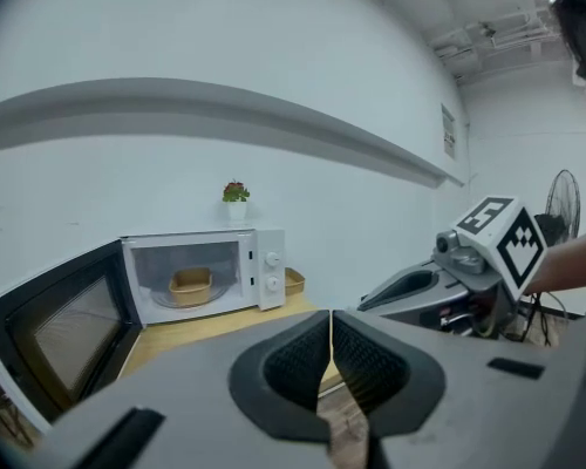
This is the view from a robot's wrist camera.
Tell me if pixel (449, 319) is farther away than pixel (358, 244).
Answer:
no
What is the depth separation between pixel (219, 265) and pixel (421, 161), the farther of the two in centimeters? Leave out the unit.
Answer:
40.4
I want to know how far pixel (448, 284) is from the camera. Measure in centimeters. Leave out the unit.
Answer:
11.7
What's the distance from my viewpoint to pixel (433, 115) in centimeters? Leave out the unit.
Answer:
107.7
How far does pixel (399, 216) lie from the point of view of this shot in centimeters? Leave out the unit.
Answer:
125.6
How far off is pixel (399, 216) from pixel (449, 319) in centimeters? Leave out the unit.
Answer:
138.2
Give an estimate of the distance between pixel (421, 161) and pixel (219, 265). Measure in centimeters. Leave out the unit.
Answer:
156.9
